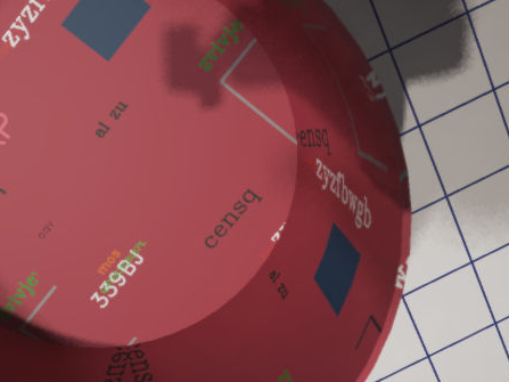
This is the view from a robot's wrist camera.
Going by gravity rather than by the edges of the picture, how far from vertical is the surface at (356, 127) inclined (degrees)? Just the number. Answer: 4
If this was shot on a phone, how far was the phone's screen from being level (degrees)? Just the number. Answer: 20
